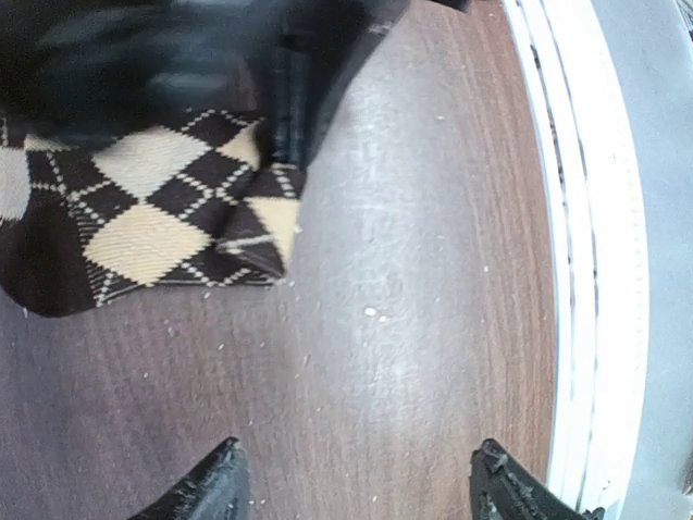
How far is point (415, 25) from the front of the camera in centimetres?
18.0

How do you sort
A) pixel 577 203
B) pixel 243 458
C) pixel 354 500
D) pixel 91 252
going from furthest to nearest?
pixel 577 203 → pixel 354 500 → pixel 91 252 → pixel 243 458

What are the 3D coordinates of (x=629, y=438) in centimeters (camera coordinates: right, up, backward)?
(25.4, -16.0, -23.4)

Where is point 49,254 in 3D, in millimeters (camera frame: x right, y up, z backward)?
(-126, 4, -121)

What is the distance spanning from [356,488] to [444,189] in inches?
6.32

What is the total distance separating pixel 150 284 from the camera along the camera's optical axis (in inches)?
5.43

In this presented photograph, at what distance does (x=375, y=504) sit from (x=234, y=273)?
0.458 ft

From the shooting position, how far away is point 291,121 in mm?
125

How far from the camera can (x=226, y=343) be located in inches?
5.80

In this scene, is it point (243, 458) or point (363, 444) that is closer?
point (243, 458)

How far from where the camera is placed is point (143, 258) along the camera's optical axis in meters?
0.14

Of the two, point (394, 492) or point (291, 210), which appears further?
point (394, 492)

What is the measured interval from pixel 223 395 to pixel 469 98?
0.20m

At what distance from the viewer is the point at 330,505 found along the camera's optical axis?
0.16 metres

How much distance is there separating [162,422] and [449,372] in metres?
0.14

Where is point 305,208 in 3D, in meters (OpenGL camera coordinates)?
(-0.018, 0.023, -0.159)

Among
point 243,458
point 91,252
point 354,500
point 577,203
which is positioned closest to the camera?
point 243,458

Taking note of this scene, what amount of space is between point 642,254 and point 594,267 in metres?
0.07

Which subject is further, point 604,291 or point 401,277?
point 604,291

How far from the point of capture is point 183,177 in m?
0.14

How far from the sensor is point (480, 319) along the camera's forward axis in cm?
18.6

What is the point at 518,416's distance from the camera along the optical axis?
0.19 metres

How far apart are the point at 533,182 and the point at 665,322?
0.22 meters
